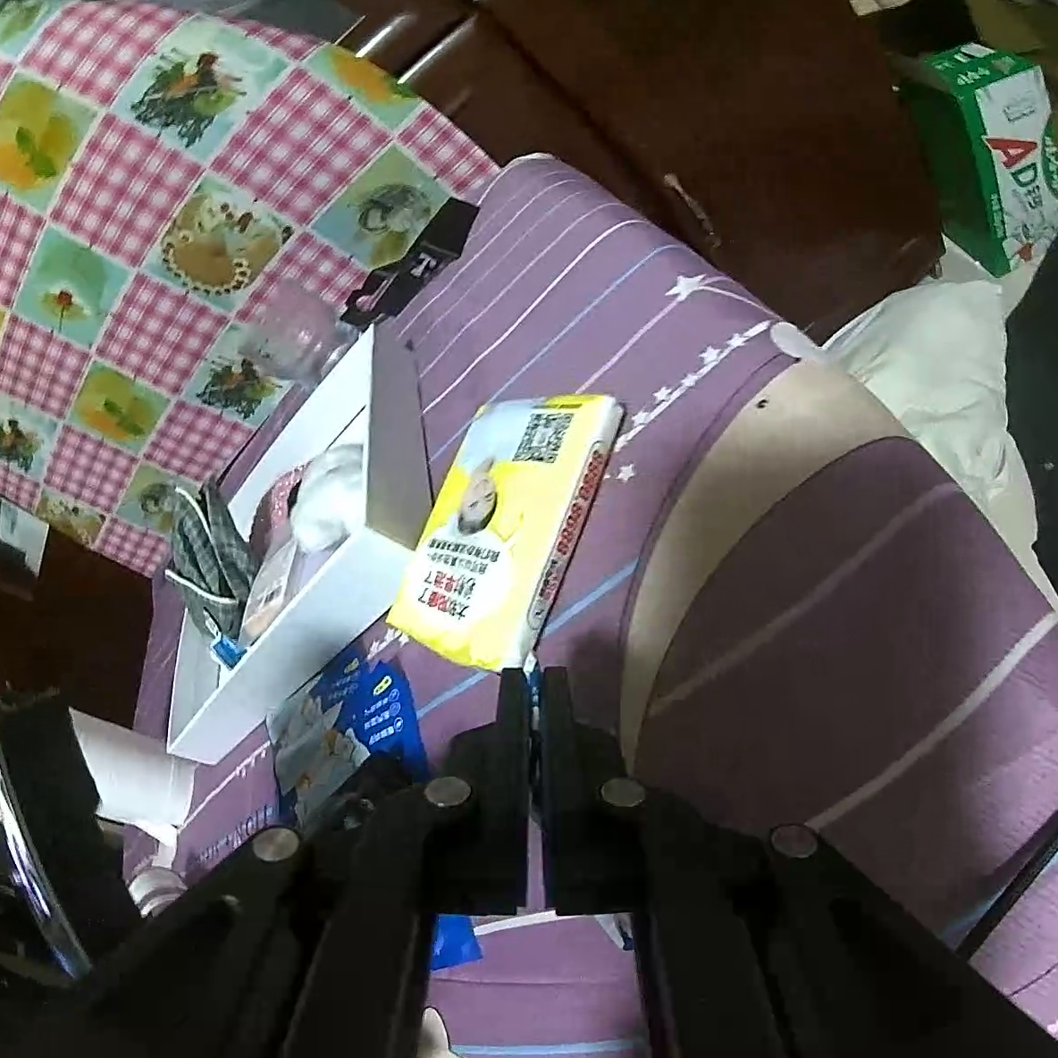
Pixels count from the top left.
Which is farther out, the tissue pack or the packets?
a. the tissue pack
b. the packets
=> b
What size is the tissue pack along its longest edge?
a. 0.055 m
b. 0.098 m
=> b
